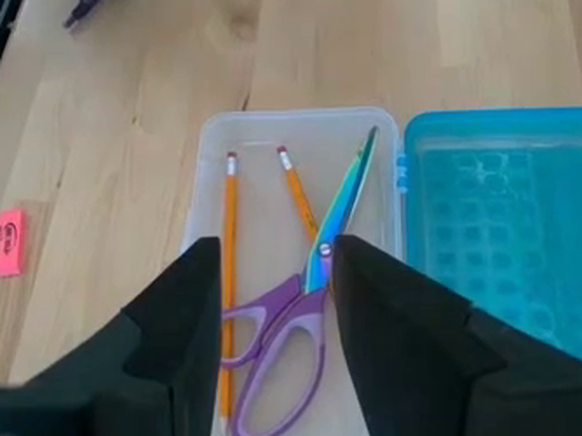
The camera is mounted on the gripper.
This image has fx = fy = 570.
Q: Seen from the wrist camera, is moving the purple-handled scissors toward the tiny pink eraser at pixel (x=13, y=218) a move to the right or to the left?
(A) left
(B) right
A: (A) left
Q: The tiny pink eraser won't move. To reach it, does the purple-handled scissors go up or down in the image?
(A) down
(B) up
A: (B) up
